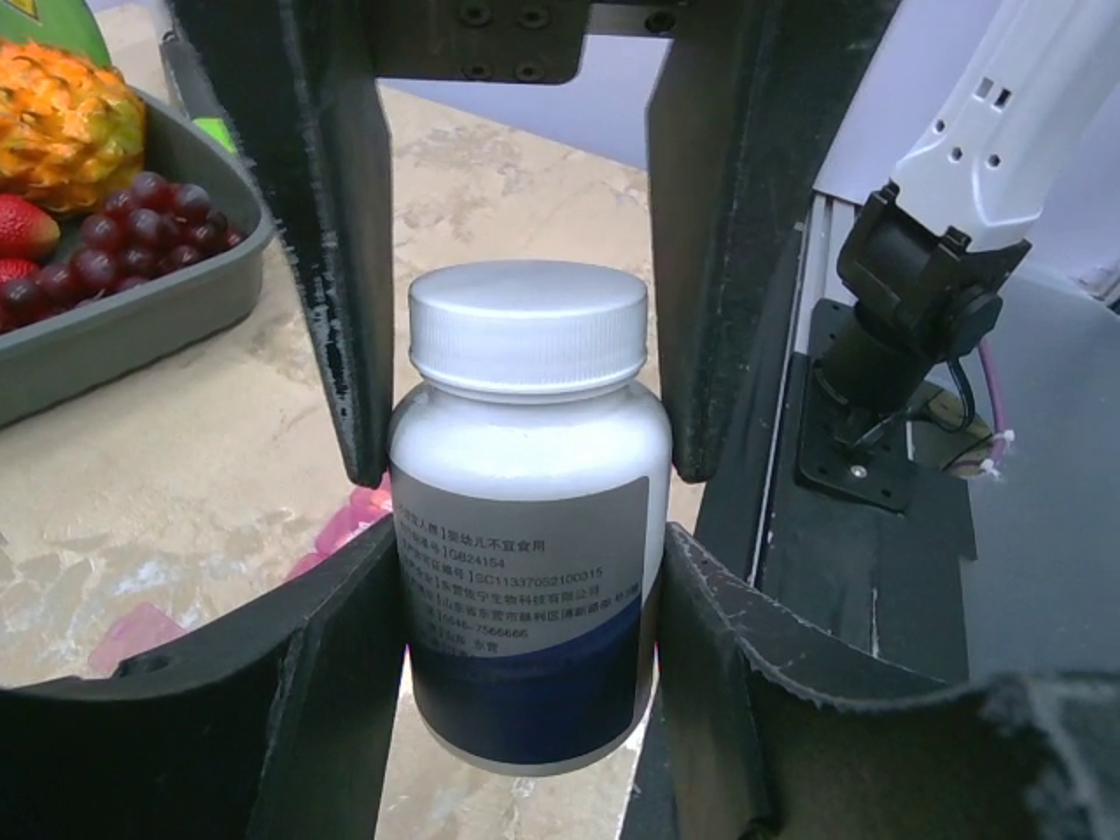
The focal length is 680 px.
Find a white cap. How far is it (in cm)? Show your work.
Pixel: (511, 328)
Edges: (412, 328), (646, 328)
Span in the image = 646 − 412 = 234 px
Actual span ≈ 3.6 cm
Depth = focal length × actual span ÷ span in the image = 680 × 3.6 ÷ 234 = 10.5 cm
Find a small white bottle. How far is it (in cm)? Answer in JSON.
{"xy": [531, 445], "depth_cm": 10.0}
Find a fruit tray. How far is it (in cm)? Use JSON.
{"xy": [83, 349], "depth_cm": 34.3}
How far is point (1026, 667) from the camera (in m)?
0.35
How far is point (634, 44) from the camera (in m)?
0.63
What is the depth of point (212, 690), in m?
0.06
